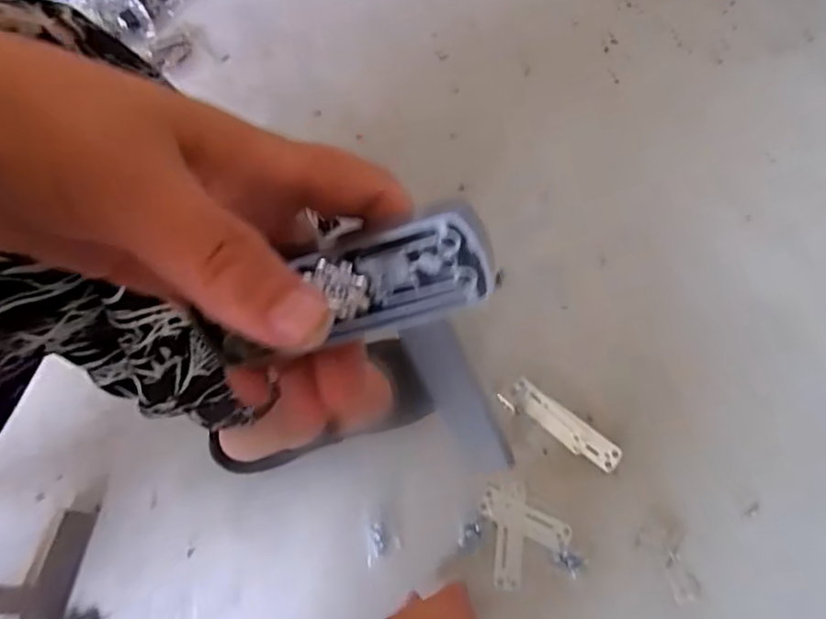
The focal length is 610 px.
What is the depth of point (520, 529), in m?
0.60
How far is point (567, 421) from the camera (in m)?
0.65
